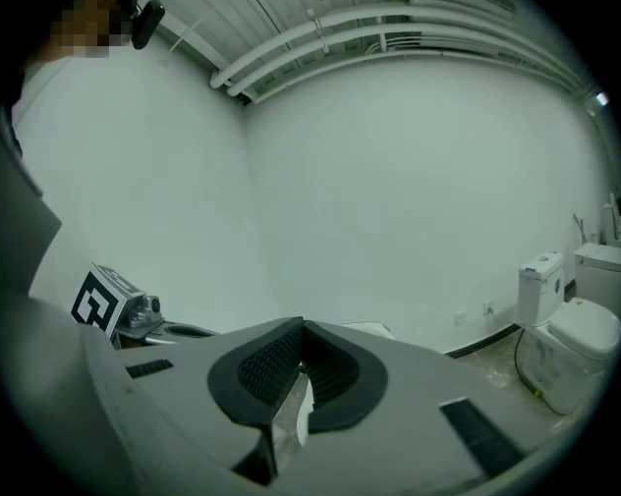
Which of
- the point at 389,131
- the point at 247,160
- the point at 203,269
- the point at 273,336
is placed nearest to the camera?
the point at 273,336

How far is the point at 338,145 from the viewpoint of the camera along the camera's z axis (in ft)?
2.894

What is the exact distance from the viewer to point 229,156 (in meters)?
0.919

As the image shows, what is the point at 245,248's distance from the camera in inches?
36.75

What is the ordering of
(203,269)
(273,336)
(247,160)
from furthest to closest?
(247,160)
(203,269)
(273,336)

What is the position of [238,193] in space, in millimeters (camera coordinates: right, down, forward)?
(-513, -386, 959)

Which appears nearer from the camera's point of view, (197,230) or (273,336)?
(273,336)

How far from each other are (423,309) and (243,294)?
1.094 metres

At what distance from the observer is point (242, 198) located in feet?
3.238

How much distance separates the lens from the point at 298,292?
3.365 ft

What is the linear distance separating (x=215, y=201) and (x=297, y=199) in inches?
20.85

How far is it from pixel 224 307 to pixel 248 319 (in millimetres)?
181

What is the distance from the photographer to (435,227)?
0.702 m

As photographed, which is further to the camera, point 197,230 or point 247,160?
point 247,160

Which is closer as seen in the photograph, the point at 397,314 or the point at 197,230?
the point at 197,230

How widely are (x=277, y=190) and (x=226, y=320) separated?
3.049 feet

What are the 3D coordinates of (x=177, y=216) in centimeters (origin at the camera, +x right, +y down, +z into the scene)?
(-62.2, -14.7, 54.6)

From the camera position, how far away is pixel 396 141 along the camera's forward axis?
2.448 ft

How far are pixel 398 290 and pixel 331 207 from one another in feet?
2.139

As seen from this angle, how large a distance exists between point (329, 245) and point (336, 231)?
9.7 cm

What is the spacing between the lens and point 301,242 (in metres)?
1.005

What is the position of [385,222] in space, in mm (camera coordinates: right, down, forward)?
(440, -149, 809)

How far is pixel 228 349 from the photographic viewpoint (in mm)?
57
